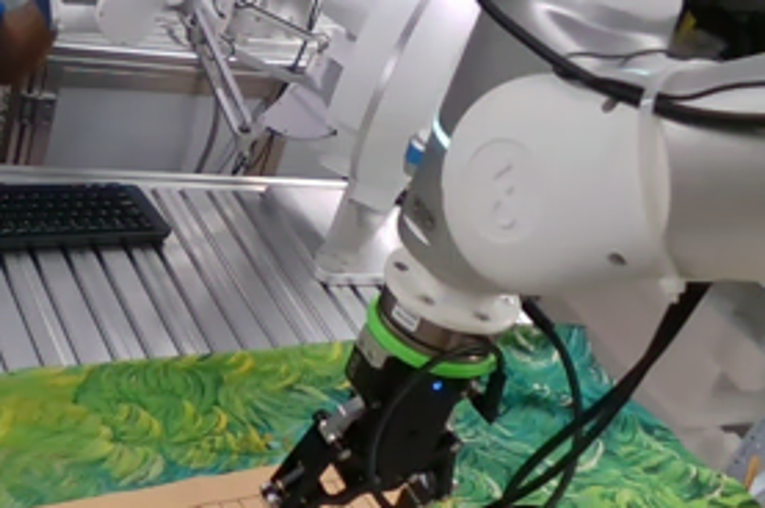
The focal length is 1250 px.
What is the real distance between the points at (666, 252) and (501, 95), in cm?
10.3
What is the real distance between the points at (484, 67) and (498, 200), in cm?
16.0
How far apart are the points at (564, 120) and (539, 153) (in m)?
0.02
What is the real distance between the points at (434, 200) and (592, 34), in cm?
14.7
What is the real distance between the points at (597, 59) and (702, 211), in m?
0.15
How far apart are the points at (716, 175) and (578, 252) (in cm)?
7.2
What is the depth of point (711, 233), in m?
0.49
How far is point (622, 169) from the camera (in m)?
0.51
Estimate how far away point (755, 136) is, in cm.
46.4
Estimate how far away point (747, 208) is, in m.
0.47
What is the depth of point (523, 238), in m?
0.55
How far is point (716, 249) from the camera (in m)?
0.49
